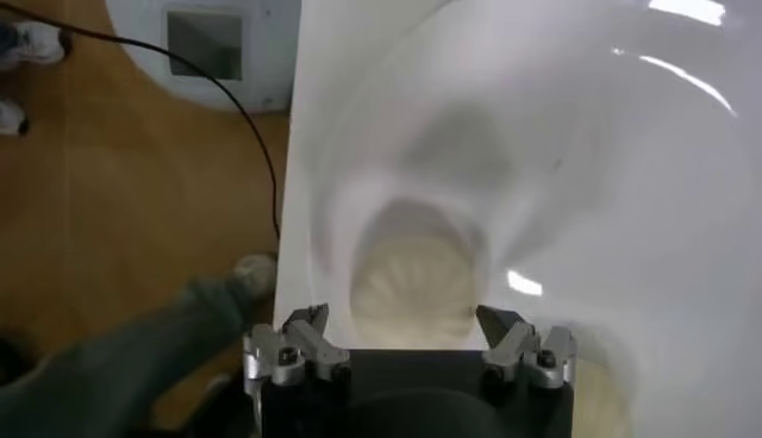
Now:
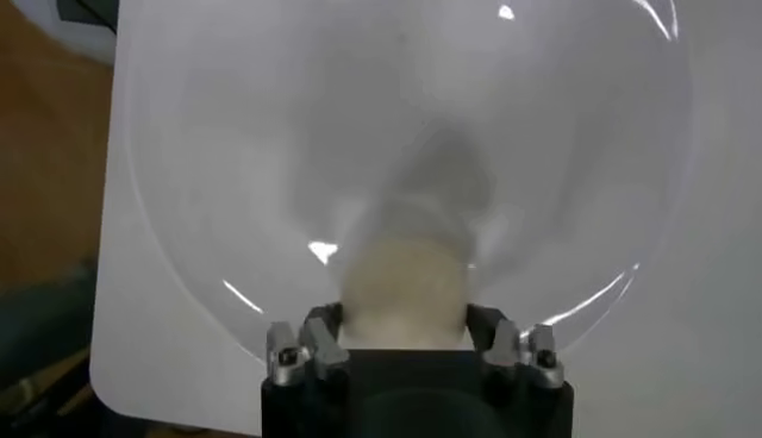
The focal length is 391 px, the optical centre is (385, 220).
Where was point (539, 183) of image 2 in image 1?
[704, 298]
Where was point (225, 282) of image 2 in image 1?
hidden
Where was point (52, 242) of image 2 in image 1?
[159, 263]
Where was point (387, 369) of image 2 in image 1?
on the gripper
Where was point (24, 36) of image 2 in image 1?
[136, 82]
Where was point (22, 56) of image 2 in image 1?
[134, 100]
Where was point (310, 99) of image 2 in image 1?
[468, 218]
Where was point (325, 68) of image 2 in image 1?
[484, 190]
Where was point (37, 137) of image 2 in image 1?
[146, 170]
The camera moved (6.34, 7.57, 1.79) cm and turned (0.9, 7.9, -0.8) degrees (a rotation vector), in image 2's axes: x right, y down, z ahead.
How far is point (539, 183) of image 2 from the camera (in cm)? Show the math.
Match in image 1: (704, 298)
Lens distortion: small
With the camera's turn undone = (704, 298) rotated by (-0.9, -7.9, 0.8) degrees = (623, 301)
Shift in y = 301 − 183 = 118 px
Pixels from centre = 301 − 220 = 81 px
Depth = (focal length × move down − pixels from centre × move ahead) ÷ shift = (391 × 7.57 − 81 × 1.79) ÷ 118 = (2959.87 − 144.99) ÷ 118 = 2814.88 ÷ 118 = 23.9 cm
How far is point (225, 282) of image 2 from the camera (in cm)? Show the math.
Match in image 1: hidden, so can't triangulate
Depth ≈ 23.5 cm
